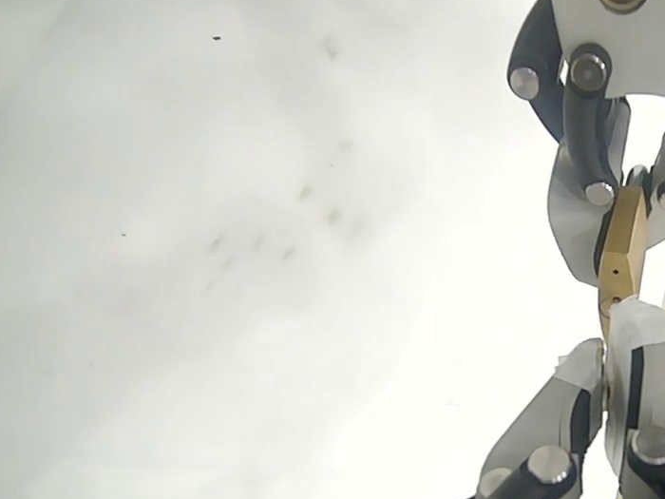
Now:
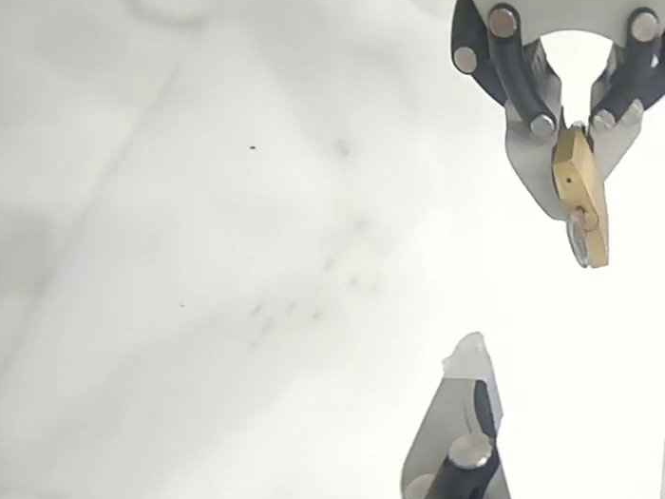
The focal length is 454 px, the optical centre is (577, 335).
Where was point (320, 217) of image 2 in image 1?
[299, 136]
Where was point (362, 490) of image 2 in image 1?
[333, 446]
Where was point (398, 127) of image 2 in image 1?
[402, 30]
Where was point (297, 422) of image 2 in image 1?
[263, 375]
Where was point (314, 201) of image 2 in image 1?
[292, 116]
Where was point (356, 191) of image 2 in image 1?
[345, 107]
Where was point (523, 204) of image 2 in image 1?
[536, 141]
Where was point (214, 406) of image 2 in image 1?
[165, 356]
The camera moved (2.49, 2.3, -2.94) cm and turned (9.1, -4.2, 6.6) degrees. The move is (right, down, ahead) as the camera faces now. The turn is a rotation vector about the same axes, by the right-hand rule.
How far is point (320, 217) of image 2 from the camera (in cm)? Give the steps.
Same point in image 1: (299, 136)
Lens distortion: too large to triangulate
Depth ≈ 24.5 cm
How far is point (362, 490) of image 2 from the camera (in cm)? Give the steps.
Same point in image 1: (333, 446)
Lens distortion: too large to triangulate
Depth ≈ 30.0 cm
